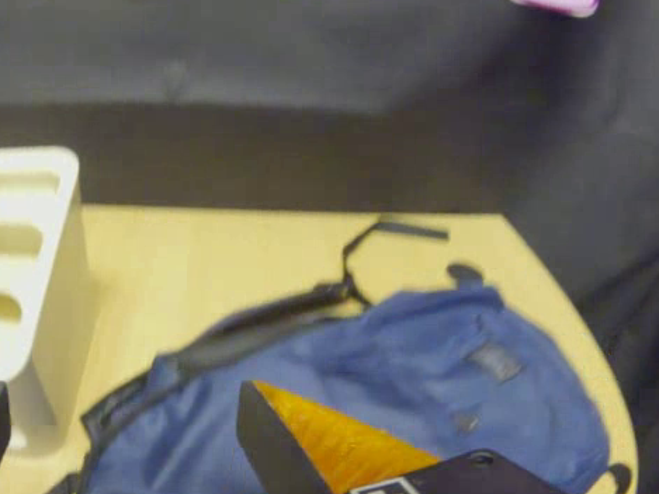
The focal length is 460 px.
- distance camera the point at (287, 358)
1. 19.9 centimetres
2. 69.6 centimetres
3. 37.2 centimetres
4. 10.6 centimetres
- 3
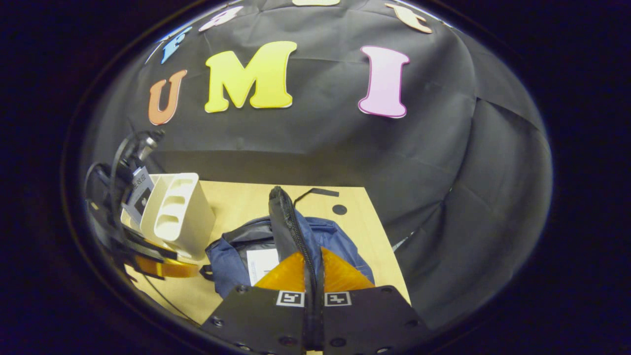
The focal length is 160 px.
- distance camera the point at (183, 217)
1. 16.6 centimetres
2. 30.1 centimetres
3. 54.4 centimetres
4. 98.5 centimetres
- 2
